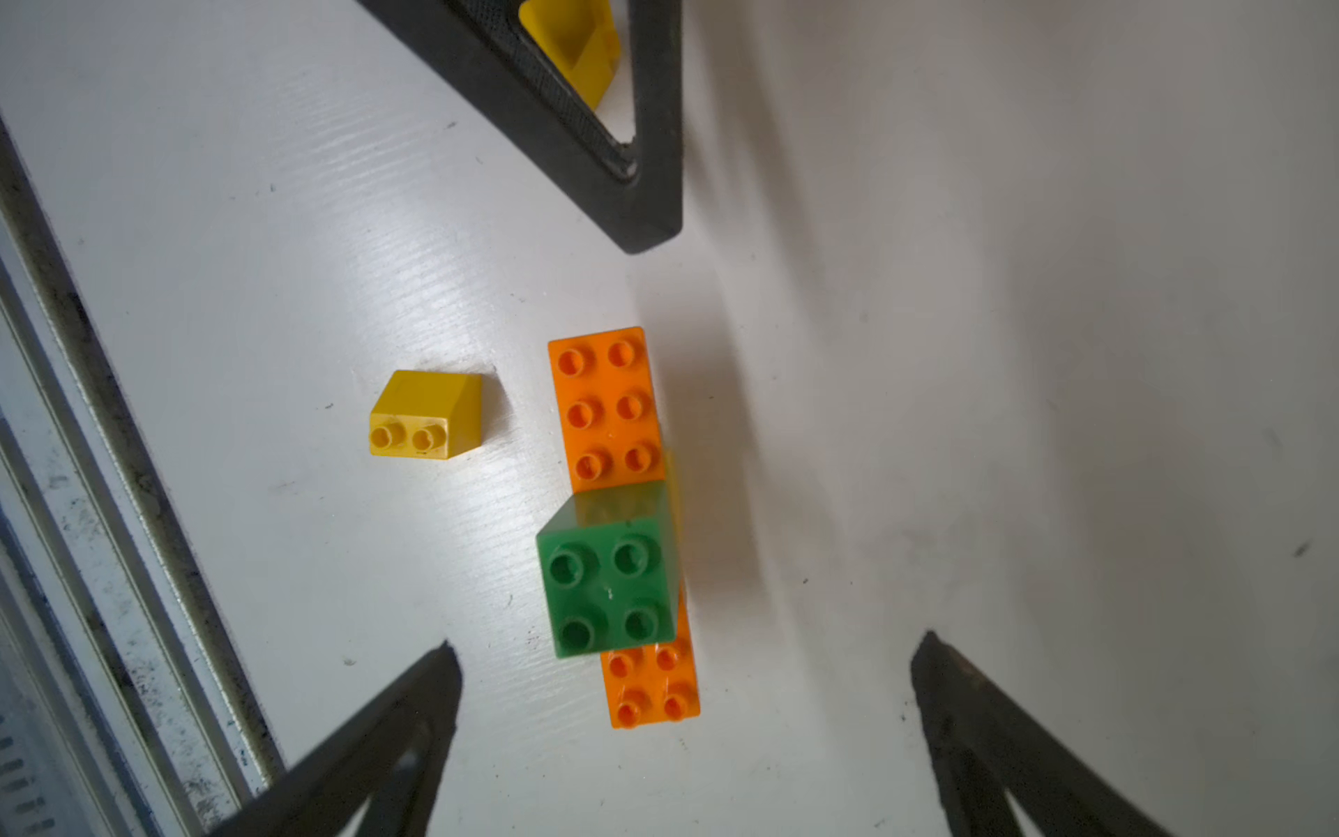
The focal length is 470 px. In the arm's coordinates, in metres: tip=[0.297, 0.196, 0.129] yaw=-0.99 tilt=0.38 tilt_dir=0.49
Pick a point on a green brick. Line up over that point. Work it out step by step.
Green brick: pixel (609, 579)
Where the gripper would land: (674, 614)
Gap right in the picture ≈ -0.017 m
Gap up in the picture ≈ 0.009 m
Picture right, in the arm's axes = (cos(yaw), sin(yaw)) = (cos(-0.99), sin(-0.99)) = (0.549, -0.836)
Picture up, in the arm's axes = (-sin(yaw), cos(yaw)) = (0.836, 0.549)
Move = gap right × picture right + gap up × picture up = -0.017 × (0.549, -0.836) + 0.009 × (0.836, 0.549) = (-0.002, 0.019) m
Target = tip + move = (0.297, 0.196) + (-0.002, 0.019) = (0.295, 0.215) m
Distance to move = √((-0.002)² + 0.019²) = 0.019 m
Already lined up (within 0.02 m)? 0.019 < 0.02, so yes
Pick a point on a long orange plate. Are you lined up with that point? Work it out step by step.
Long orange plate: pixel (605, 406)
Where the gripper would land: (674, 614)
Gap right in the picture ≈ -0.021 m
Gap up in the picture ≈ 0.048 m
Picture right, in the arm's axes = (cos(yaw), sin(yaw)) = (cos(-0.99), sin(-0.99)) = (0.549, -0.836)
Picture up, in the arm's axes = (-sin(yaw), cos(yaw)) = (0.836, 0.549)
Move = gap right × picture right + gap up × picture up = -0.021 × (0.549, -0.836) + 0.048 × (0.836, 0.549) = (0.029, 0.044) m
Target = tip + move = (0.297, 0.196) + (0.029, 0.044) = (0.326, 0.240) m
Distance to move = √(0.029² + 0.044²) = 0.053 m
Lined up (within 0.02 m)? 0.053 ≥ 0.02, so no
